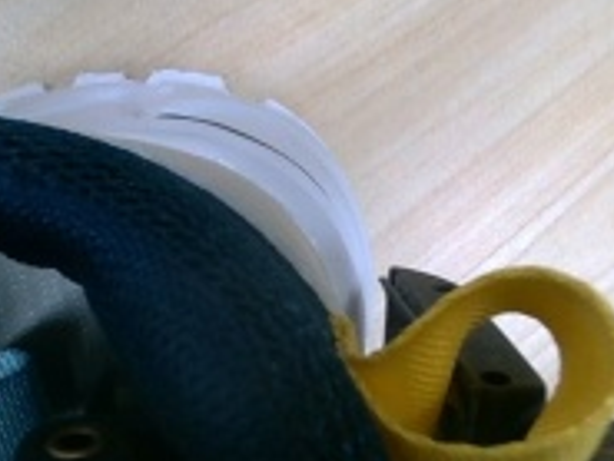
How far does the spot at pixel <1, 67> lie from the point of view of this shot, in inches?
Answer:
5.2
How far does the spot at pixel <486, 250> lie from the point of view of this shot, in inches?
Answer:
6.9
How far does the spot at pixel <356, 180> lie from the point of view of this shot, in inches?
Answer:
6.3
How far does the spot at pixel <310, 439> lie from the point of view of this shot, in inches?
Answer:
2.5
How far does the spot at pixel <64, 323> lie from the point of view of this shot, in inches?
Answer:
3.6
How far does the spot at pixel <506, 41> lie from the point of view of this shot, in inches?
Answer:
6.6
